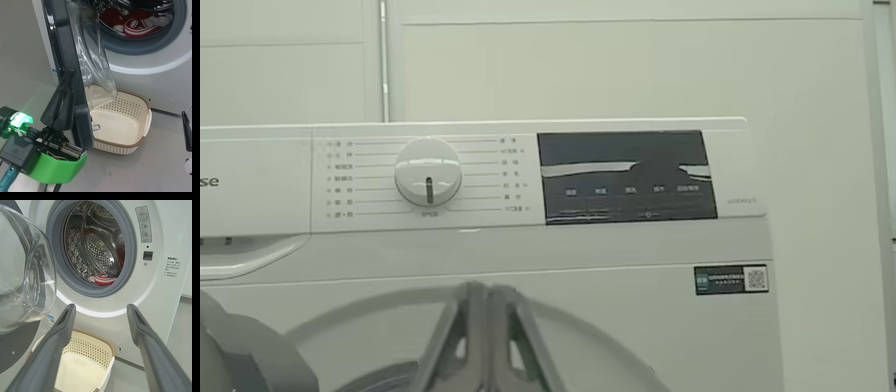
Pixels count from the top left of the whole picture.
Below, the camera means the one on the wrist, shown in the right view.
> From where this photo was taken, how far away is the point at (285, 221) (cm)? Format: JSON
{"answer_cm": 40.1}
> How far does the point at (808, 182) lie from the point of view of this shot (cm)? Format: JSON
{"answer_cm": 115.3}
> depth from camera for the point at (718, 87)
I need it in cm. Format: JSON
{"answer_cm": 112.7}
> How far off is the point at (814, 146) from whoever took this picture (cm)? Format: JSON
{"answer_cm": 115.9}
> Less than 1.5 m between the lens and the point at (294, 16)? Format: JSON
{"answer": true}
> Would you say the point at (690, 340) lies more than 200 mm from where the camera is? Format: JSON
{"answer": true}
